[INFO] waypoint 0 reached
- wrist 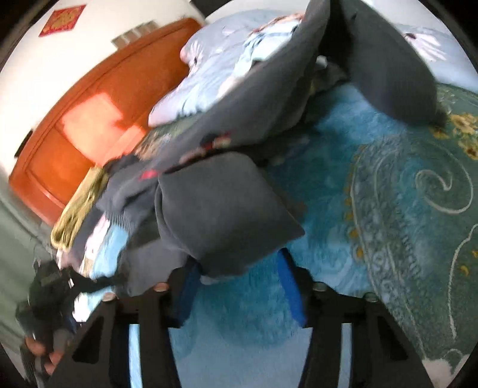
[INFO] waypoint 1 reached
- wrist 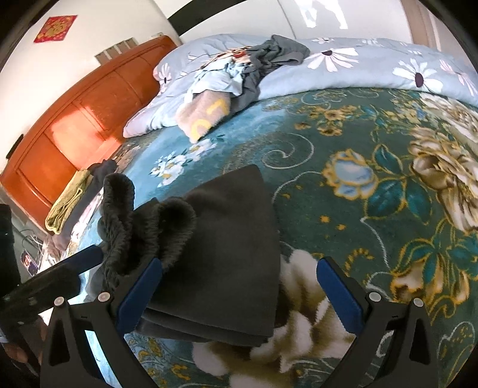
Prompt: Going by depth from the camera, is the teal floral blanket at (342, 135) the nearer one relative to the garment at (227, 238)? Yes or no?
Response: no

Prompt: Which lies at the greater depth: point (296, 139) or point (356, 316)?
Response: point (296, 139)

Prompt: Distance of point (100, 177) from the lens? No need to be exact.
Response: about 21 inches

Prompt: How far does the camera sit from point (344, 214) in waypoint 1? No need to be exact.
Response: about 7 inches

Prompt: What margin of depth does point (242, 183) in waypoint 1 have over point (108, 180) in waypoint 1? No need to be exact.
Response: about 3 inches

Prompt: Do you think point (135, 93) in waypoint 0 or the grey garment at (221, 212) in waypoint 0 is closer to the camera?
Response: the grey garment at (221, 212) in waypoint 0

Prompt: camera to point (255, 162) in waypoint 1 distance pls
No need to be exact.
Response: about 11 inches

